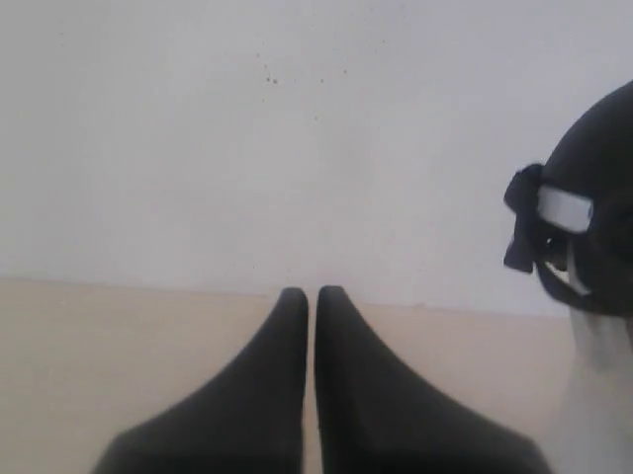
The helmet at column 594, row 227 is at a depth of 25.8 centimetres.
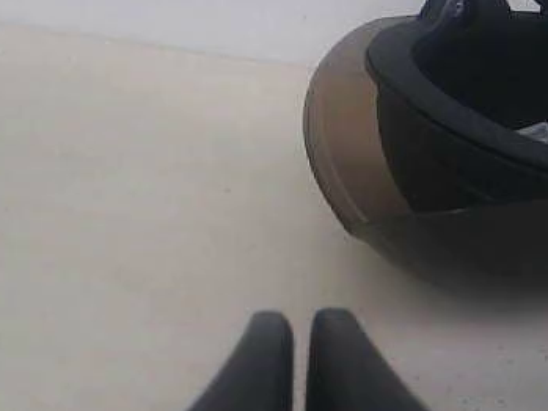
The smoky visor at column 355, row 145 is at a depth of 36.3 centimetres.
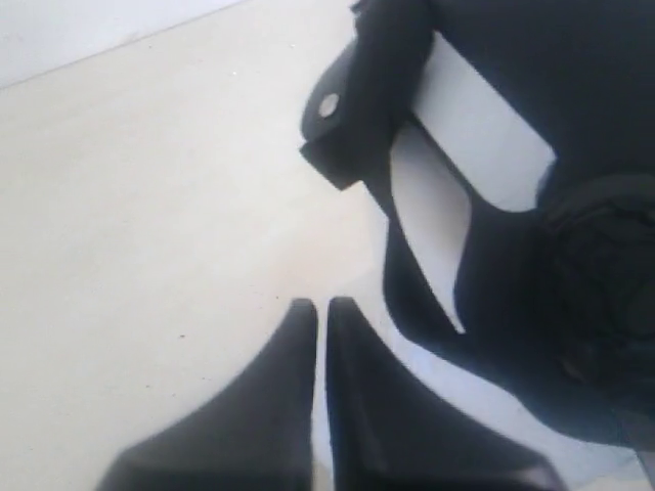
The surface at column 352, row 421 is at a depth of 6.8 centimetres.
